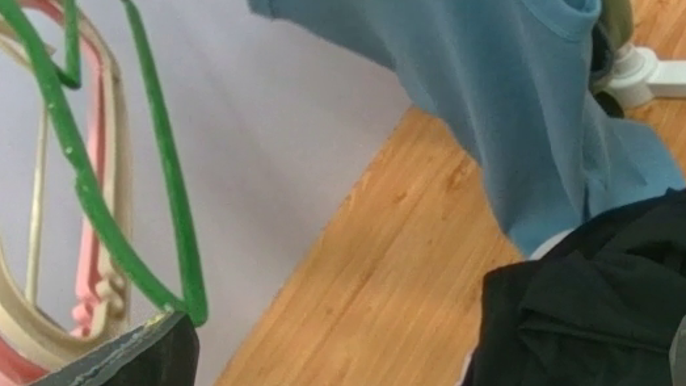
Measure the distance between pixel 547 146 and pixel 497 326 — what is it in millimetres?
130

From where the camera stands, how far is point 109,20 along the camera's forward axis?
816mm

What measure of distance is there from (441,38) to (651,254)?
0.581ft

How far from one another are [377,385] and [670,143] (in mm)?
341

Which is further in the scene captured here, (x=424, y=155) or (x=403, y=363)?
(x=424, y=155)

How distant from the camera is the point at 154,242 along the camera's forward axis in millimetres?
860

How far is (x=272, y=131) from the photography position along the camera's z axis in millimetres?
934

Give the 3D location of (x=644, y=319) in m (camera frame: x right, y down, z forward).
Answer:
(0.164, 0.069, 0.444)

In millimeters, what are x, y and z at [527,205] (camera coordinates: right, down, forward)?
(134, 9, 604)

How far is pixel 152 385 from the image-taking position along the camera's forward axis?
0.130 m

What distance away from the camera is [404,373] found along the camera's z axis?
74.6 cm

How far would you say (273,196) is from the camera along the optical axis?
3.084 ft

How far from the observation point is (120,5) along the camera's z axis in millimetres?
821

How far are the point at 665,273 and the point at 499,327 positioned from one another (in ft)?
0.354

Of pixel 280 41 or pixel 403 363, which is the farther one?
pixel 280 41

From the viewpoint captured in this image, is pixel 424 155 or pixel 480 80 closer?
pixel 480 80

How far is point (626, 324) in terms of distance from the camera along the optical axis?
17.55 inches

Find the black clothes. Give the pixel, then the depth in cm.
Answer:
[610, 322], 45.3 cm
